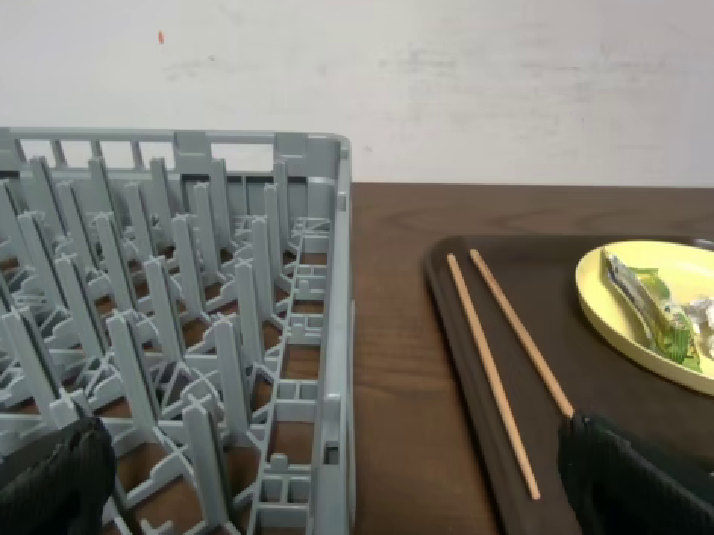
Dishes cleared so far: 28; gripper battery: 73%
Which is the more faraway one, the spot at pixel x=200, y=362 or the white wall at x=449, y=70?
Answer: white wall at x=449, y=70
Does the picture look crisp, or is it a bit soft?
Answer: A bit soft
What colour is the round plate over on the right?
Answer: Pale yellow
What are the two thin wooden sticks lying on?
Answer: A dark tray
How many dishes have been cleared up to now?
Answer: So far, 28 dishes have been cleared.
Which is nearest the camera out of the spot at pixel x=144, y=294 and the spot at pixel x=346, y=44?
Answer: spot at pixel x=144, y=294
